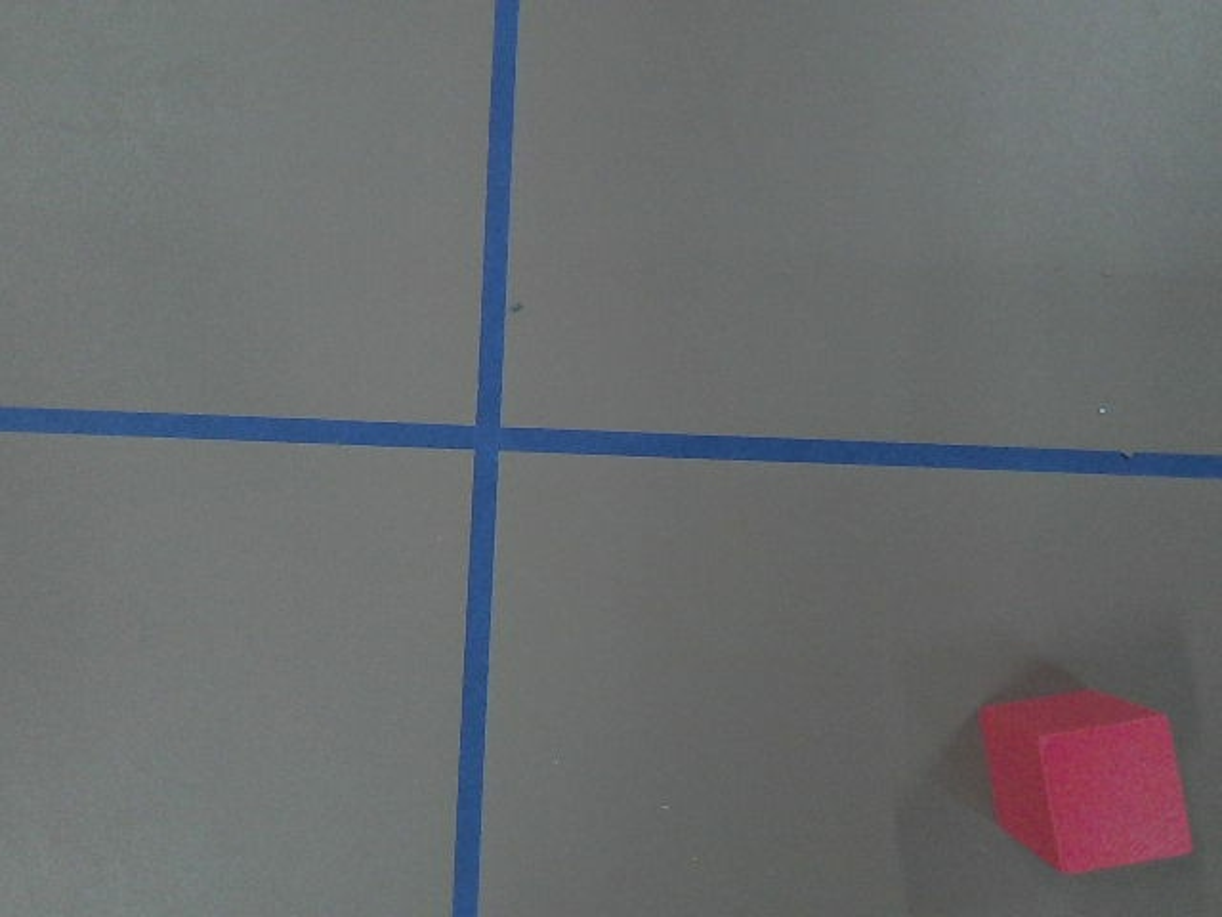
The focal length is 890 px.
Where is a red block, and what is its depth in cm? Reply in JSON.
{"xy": [1083, 768], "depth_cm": 31.4}
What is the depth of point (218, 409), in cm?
36.5
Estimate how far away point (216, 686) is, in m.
0.358
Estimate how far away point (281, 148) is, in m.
0.372
